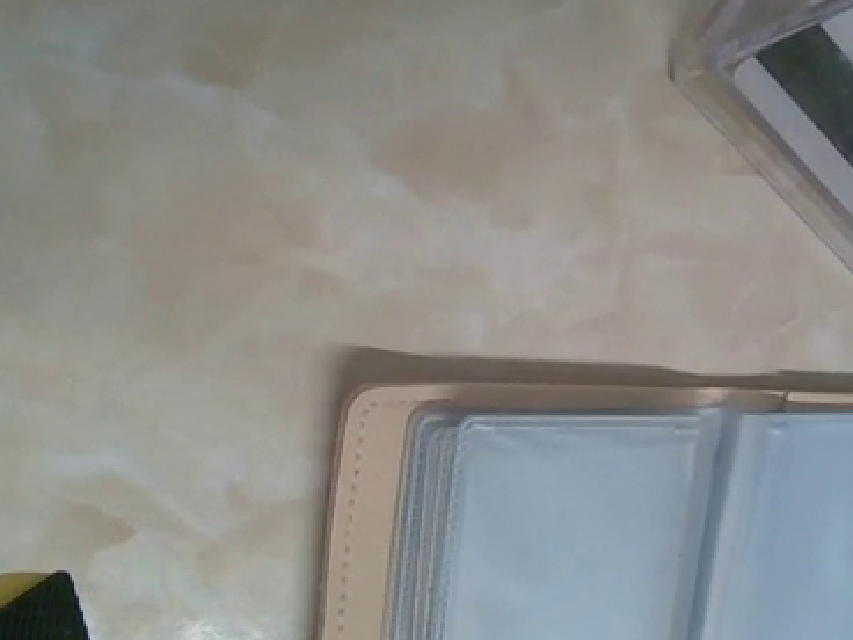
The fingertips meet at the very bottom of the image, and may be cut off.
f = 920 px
Query: How far must I push the gripper forward so the fingertips line up with the open sleeve wallet @ (x=631, y=634)? (Unit: mm) Leave out the unit.
Result: 77
Query: From the jaws, how far left or right is the open sleeve wallet @ (x=631, y=634)? (Unit: mm) Leave out the unit. Use signs: + is right.
Result: 22
Query: Looking at this wrist-camera photo, should the end effector go up or down to be pointed right at the open sleeve wallet @ (x=631, y=634)?
Result: down
